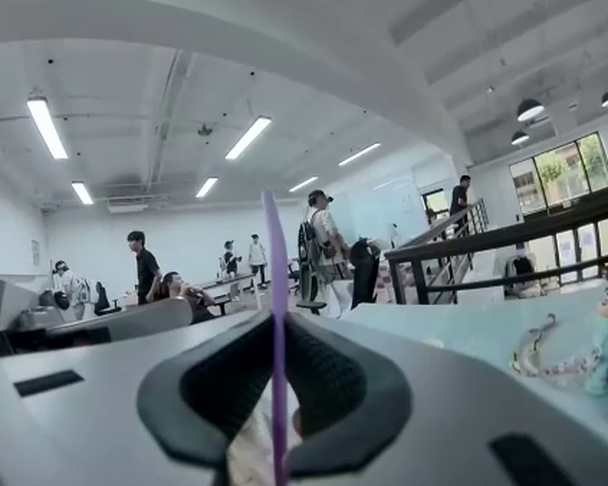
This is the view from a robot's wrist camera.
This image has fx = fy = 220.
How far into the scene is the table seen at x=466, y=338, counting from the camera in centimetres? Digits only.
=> 63
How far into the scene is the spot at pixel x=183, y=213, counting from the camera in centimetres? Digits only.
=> 530
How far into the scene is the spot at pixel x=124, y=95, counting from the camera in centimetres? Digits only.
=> 180
